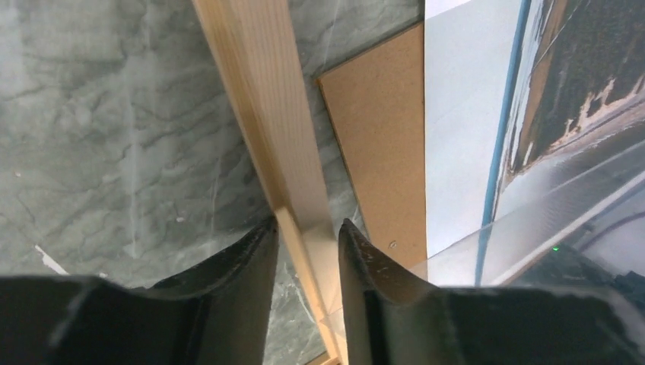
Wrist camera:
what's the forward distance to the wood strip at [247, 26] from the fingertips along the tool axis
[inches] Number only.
0.4

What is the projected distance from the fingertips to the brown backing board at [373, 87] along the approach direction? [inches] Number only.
1.3

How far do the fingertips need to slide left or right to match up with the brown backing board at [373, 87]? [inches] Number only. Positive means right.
1.0

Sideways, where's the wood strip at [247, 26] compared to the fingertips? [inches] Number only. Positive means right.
-0.6

